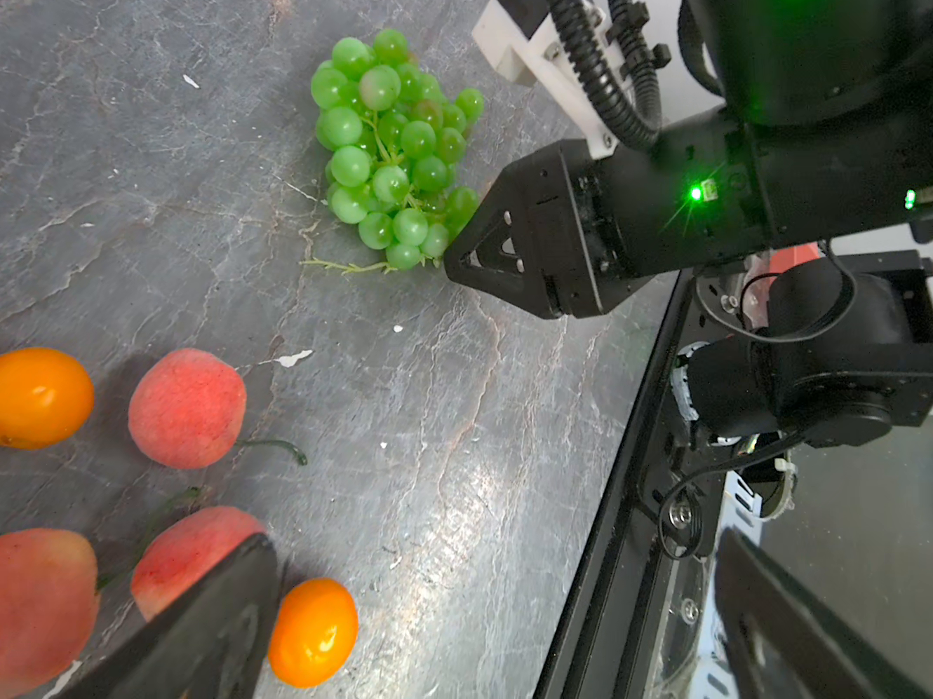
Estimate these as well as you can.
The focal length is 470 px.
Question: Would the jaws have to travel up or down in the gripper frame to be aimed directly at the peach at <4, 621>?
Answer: down

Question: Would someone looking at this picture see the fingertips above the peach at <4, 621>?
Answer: yes

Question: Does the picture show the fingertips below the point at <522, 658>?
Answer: no

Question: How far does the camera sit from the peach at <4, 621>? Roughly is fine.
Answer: about 13 cm

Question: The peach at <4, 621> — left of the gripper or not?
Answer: yes

